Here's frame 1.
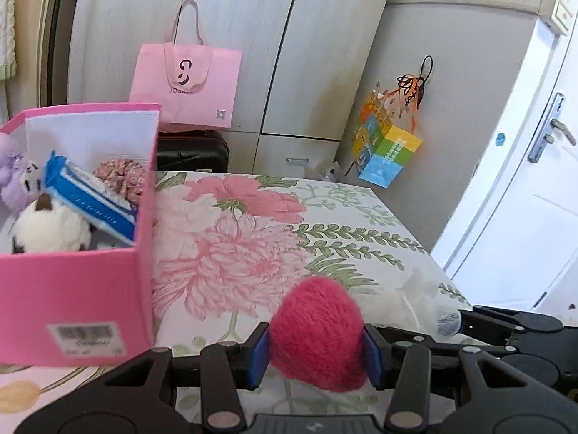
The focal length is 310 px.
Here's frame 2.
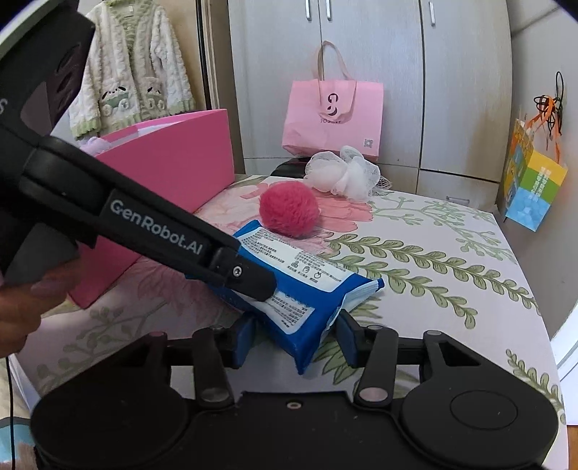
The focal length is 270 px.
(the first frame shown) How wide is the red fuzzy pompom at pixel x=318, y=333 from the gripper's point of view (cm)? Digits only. 4.2
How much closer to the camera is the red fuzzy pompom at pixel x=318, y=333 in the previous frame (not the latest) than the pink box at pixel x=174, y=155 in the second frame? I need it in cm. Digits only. 12.1
